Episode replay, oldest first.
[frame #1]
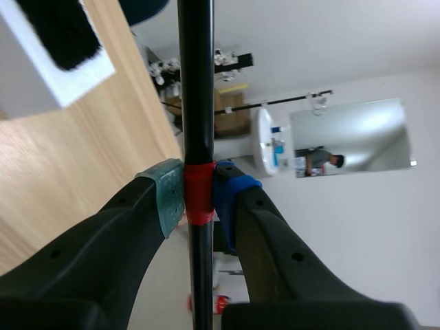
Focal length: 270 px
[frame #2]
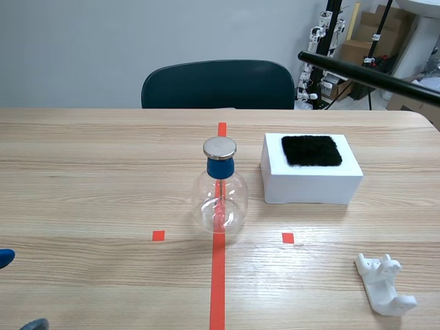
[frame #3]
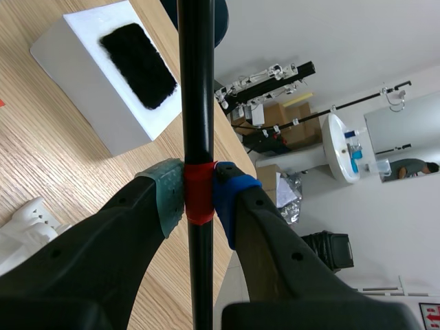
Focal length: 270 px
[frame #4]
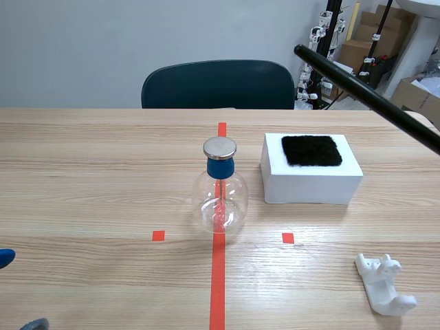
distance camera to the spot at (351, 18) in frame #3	1.63 m
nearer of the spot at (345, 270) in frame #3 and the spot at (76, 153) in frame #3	The spot at (76, 153) in frame #3
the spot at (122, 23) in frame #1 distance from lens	0.51 m
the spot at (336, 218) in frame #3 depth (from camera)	2.55 m
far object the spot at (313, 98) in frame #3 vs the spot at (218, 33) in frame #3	The spot at (313, 98) in frame #3
